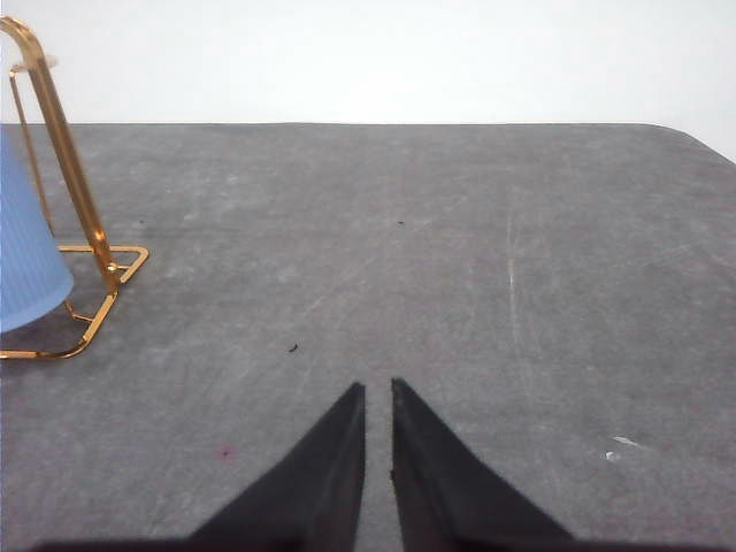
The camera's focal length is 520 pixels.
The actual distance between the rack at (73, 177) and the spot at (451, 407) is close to 10.0 inches.
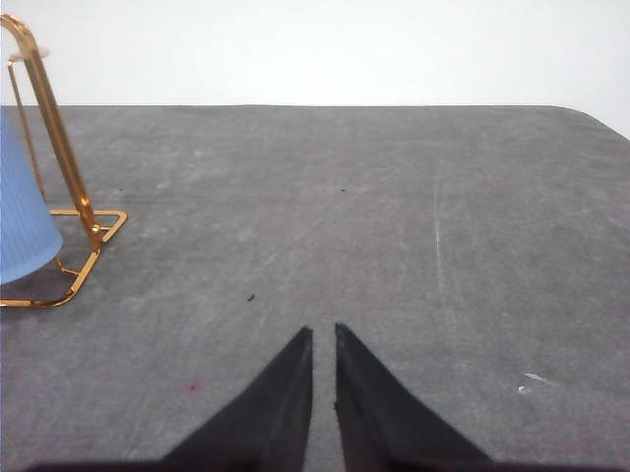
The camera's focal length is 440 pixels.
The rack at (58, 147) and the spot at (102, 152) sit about 9.4 inches from each other.
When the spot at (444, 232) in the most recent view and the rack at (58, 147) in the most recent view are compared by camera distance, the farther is the spot at (444, 232) in the most recent view.
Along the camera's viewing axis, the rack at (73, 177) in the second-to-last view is 12.0 inches out.
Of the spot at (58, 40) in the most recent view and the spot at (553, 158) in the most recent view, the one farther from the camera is the spot at (58, 40) in the most recent view.
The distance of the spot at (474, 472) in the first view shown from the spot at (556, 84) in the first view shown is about 26.8 inches.
